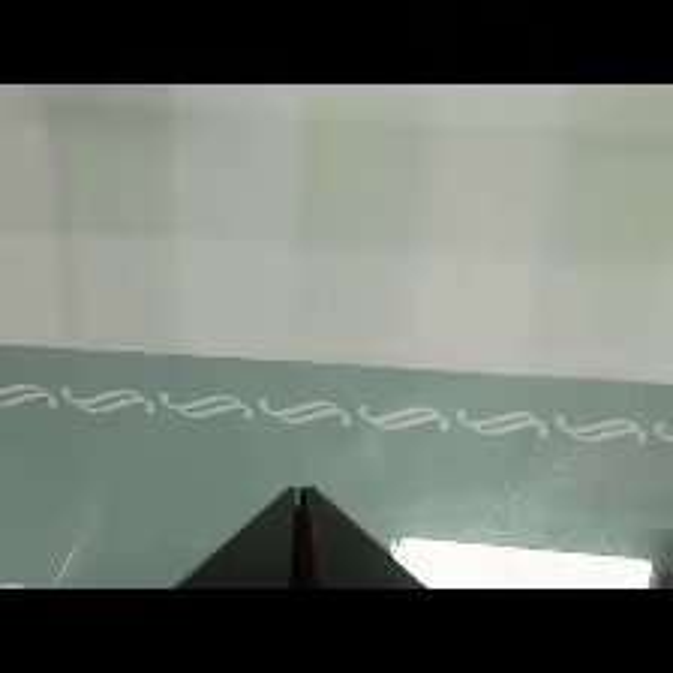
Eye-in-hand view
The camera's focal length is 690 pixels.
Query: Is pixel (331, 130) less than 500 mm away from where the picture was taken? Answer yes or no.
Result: Yes.
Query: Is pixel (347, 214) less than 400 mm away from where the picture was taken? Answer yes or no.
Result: Yes.
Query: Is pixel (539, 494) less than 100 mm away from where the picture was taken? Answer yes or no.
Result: No.
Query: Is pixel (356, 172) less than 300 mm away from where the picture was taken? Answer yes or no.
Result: Yes.
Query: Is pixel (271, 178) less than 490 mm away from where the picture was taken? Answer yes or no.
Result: Yes.
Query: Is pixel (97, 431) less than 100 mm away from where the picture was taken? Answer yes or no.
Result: No.
